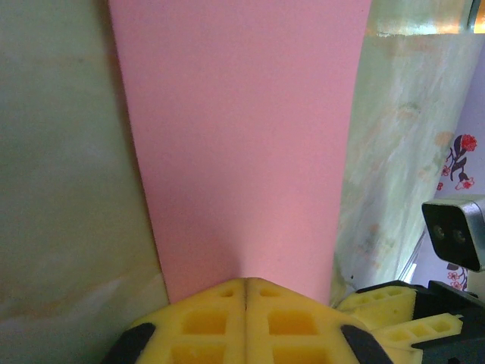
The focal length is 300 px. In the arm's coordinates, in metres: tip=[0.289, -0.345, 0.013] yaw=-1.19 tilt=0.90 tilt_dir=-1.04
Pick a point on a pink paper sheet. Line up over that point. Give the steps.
Pink paper sheet: at (239, 86)
Spot straight below the gripper: (243, 273)
Offset right in the picture ≈ -0.004 m
Offset up in the picture ≈ 0.058 m
Picture right, in the arm's axes = (cos(yaw), sin(yaw)) = (cos(-1.19), sin(-1.19)) = (0.372, -0.928)
Picture up, in the arm's axes = (-sin(yaw), cos(yaw)) = (0.928, 0.372)
Move = offset right * picture right + offset up * picture up = -0.004 * (0.372, -0.928) + 0.058 * (0.928, 0.372) = (0.052, 0.025) m
New position = tip + move = (0.289, -0.345) + (0.052, 0.025) = (0.341, -0.320) m
Length of the move = sqrt(0.052^2 + 0.025^2) = 0.058 m
Lined up before the move (within 0.02 m)? 0.058 >= 0.02, so no
